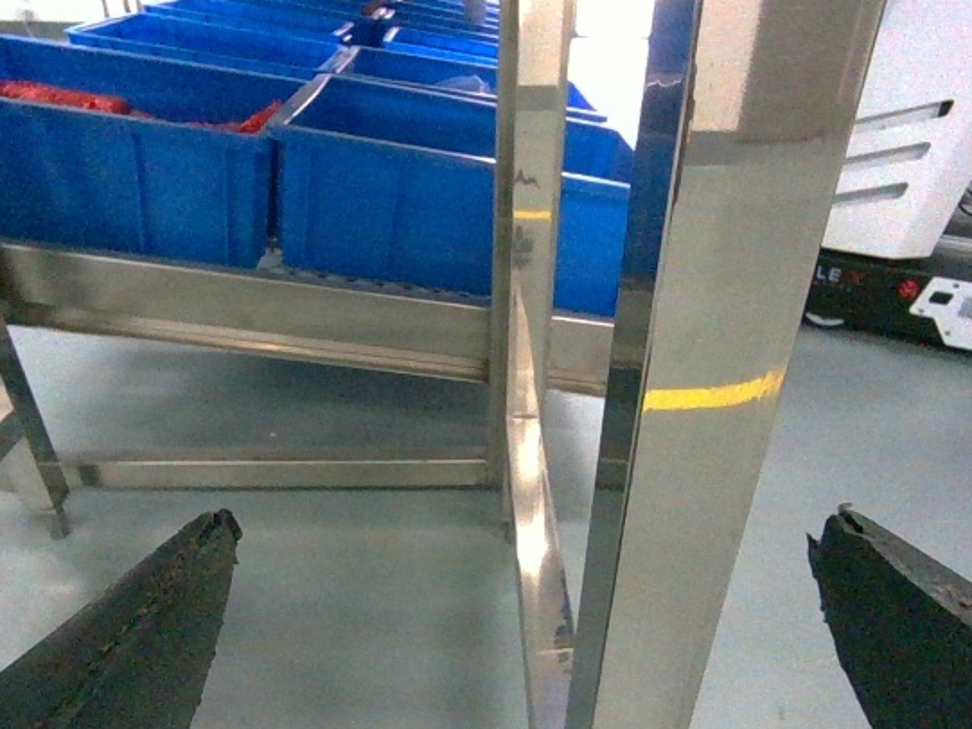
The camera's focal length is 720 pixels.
What depth does the camera see the steel rack post at column 715, row 334 at in m?
Roughly 0.181 m
Measure the sideways offset of the steel rack post at column 715, row 334 from the jaws. Measure in m.
0.055 m right
